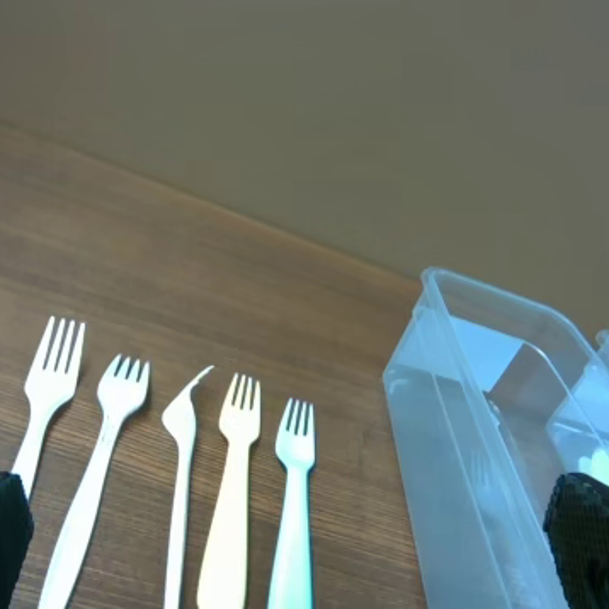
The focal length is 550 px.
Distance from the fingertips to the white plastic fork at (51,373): 0.271m.
